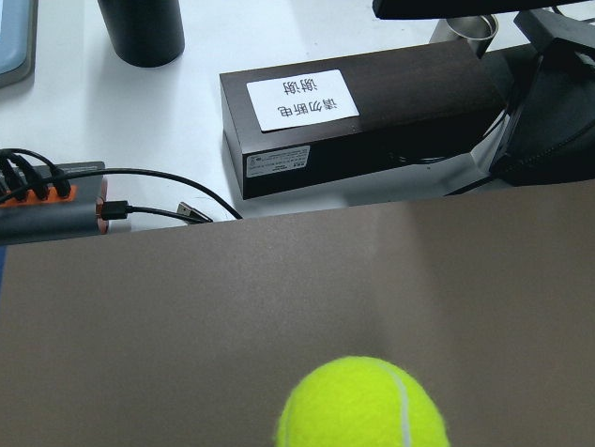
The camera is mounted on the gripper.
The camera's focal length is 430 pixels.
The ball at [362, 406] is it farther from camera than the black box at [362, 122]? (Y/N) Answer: N.
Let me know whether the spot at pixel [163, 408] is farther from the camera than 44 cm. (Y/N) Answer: N.
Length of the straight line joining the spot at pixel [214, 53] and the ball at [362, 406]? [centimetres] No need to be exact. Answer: Best guess: 40 cm.
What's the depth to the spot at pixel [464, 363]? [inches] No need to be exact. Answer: I'd say 9 in.
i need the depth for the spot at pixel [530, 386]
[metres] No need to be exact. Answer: It's about 0.23 m away.
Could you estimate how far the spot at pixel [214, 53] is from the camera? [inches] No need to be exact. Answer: 18 in from the camera.
